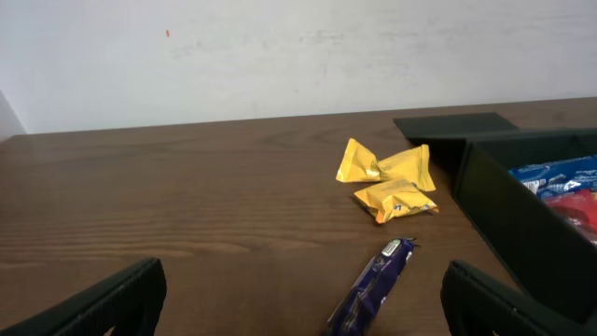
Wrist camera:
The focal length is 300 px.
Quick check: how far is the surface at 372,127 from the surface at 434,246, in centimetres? 29.1 cm.
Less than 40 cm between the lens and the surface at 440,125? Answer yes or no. No.
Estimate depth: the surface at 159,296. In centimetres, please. 9.4 cm.
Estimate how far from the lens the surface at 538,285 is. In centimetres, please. 24.4 cm.
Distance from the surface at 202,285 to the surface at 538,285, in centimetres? 29.0 cm.
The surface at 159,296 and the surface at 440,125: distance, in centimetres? 54.8 cm.
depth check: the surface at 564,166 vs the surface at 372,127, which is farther The surface at 372,127.
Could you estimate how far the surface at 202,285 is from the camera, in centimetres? 28.6 cm.
